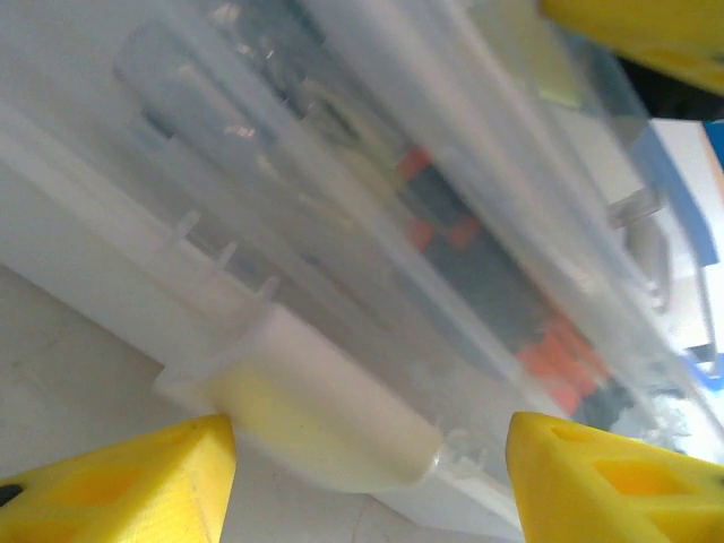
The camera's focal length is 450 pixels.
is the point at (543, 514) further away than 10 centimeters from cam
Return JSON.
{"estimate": false}
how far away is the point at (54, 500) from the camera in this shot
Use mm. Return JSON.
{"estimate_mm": 61}
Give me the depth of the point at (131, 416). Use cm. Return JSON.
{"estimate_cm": 13.1}
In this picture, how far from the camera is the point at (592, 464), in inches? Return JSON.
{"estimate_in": 2.7}
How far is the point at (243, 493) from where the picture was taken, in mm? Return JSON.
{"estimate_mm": 147}
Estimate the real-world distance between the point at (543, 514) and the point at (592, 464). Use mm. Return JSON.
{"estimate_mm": 15}
